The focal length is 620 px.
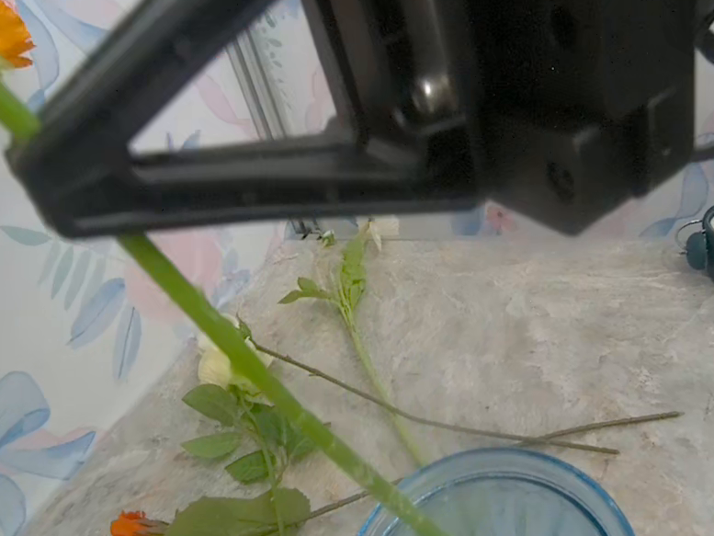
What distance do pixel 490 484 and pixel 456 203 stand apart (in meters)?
0.14

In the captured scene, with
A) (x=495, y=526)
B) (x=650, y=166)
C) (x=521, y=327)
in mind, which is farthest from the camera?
(x=521, y=327)

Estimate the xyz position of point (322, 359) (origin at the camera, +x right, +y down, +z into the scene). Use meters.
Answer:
(-0.032, 0.093, 0.665)

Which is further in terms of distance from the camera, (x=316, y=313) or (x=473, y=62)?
(x=316, y=313)

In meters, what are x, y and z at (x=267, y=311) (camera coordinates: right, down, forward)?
(-0.102, 0.051, 0.774)

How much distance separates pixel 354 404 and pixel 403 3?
0.52 metres

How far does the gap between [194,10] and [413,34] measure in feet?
0.12

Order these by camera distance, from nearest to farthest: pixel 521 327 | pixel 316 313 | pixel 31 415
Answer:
pixel 521 327 → pixel 31 415 → pixel 316 313

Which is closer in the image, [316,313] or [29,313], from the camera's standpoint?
[29,313]

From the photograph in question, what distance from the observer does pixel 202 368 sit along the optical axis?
2.195 ft

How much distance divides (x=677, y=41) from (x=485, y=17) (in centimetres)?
3.2

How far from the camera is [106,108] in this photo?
0.338 ft

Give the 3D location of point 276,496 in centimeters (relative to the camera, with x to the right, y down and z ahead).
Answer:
(-6.3, 17.9, 52.4)

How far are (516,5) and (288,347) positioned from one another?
62.1 centimetres

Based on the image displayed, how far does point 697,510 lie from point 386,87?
41.8 cm

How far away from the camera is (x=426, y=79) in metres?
0.11

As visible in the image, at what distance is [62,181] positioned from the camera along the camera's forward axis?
0.11m

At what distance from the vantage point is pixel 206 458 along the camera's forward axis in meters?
0.60

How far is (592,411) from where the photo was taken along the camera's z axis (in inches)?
19.67

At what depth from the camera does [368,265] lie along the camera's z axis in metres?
0.79

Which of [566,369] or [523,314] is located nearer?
[566,369]

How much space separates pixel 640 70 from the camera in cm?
9.6

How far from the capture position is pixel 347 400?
1.985 ft
